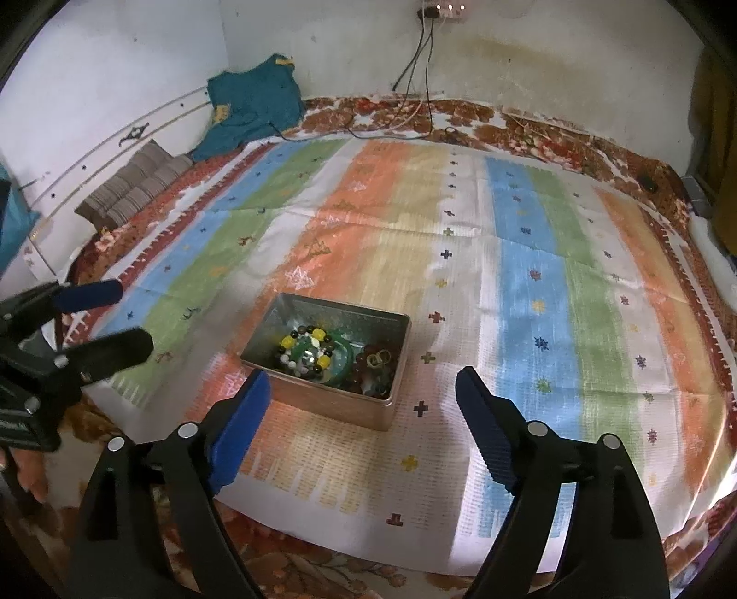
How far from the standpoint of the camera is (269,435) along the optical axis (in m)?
0.24

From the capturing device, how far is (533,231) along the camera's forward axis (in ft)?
1.42

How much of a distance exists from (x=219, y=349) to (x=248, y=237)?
22.8 cm

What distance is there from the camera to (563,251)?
0.40 m

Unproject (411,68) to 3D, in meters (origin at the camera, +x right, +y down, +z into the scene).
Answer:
(0.161, -0.870, 0.786)

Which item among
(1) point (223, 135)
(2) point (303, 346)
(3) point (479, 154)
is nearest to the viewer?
(2) point (303, 346)

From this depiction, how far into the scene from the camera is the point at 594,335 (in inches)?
11.66

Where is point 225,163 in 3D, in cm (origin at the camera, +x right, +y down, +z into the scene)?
(-43.2, -41.6, 70.7)

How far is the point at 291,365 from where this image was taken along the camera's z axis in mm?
287

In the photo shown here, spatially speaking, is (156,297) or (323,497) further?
(156,297)

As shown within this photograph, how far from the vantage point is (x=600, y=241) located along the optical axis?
418mm

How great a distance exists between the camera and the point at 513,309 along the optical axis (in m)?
0.33

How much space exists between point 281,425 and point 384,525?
13.6 cm

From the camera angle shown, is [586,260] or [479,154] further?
[479,154]

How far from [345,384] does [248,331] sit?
0.14m

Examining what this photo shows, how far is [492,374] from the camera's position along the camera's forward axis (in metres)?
0.27

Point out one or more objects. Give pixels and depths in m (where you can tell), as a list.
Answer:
- tin (336, 406): 0.228 m
- bracelet (307, 350)

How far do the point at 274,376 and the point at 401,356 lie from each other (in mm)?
107
